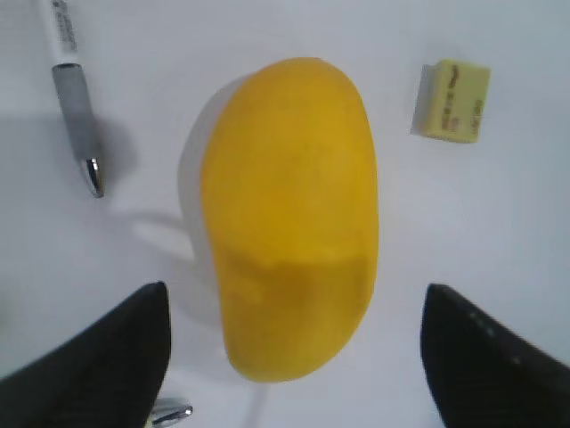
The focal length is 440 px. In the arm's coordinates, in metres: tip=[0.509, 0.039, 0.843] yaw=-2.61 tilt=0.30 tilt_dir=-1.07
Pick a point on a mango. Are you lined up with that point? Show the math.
Mango: at (289, 213)
Spot straight below the gripper: (293, 300)
Error right in the image ≈ -0.002 m
Error up in the image ≈ 0.029 m
Image right, in the arm's axes = (cos(yaw), sin(yaw)) = (cos(-2.61), sin(-2.61)) = (-0.862, -0.507)
Image up, in the arm's axes = (-sin(yaw), cos(yaw)) = (0.507, -0.862)
Move = error right × image right + error up × image up = -0.002 × (-0.862, -0.507) + 0.029 × (0.507, -0.862) = (0.016, -0.024) m
Target = tip + move = (0.509, 0.039) + (0.016, -0.024) = (0.525, 0.015) m
Distance to move = √(0.016² + (-0.024)²) = 0.029 m
Lined up (within 0.02 m)? 0.029 ≥ 0.02, so no
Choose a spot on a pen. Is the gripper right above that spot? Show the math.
Pen: at (73, 97)
Spot straight below the gripper: (293, 300)
Error right in the image ≈ -0.088 m
Error up in the image ≈ 0.071 m
Image right, in the arm's axes = (cos(yaw), sin(yaw)) = (cos(-2.61), sin(-2.61)) = (-0.862, -0.507)
Image up, in the arm's axes = (-sin(yaw), cos(yaw)) = (0.507, -0.862)
Move = error right × image right + error up × image up = -0.088 × (-0.862, -0.507) + 0.071 × (0.507, -0.862) = (0.112, -0.017) m
Target = tip + move = (0.509, 0.039) + (0.112, -0.017) = (0.621, 0.022) m
Distance to move = √(0.112² + (-0.017)²) = 0.113 m
Lined up (within 0.02 m)? 0.113 ≥ 0.02, so no
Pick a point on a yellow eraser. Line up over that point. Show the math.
Yellow eraser: at (453, 100)
Spot straight below the gripper: (293, 300)
Error right in the image ≈ 0.067 m
Error up in the image ≈ 0.072 m
Image right, in the arm's axes = (cos(yaw), sin(yaw)) = (cos(-2.61), sin(-2.61)) = (-0.862, -0.507)
Image up, in the arm's axes = (-sin(yaw), cos(yaw)) = (0.507, -0.862)
Move = error right × image right + error up × image up = 0.067 × (-0.862, -0.507) + 0.072 × (0.507, -0.862) = (-0.021, -0.096) m
Target = tip + move = (0.509, 0.039) + (-0.021, -0.096) = (0.488, -0.057) m
Distance to move = √((-0.021)² + (-0.096)²) = 0.098 m
Lined up already (within 0.02 m)? 0.098 ≥ 0.02, so no
